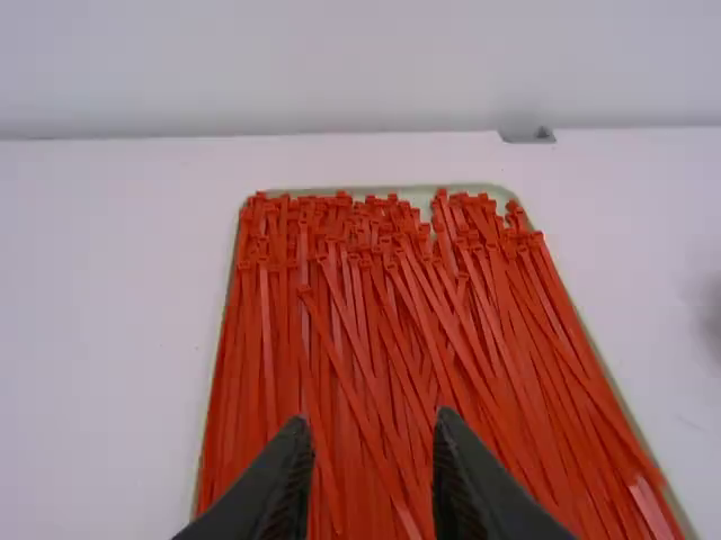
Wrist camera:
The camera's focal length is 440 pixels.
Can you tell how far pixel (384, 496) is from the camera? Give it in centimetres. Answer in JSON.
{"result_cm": 23.1}
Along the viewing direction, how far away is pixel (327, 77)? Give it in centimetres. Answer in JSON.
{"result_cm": 49.0}
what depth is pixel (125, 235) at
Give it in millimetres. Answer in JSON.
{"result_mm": 375}
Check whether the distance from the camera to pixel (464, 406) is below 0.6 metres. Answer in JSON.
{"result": true}
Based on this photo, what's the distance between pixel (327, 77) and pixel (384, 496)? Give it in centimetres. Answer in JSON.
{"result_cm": 43.0}
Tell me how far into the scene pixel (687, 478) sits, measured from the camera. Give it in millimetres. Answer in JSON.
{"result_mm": 254}
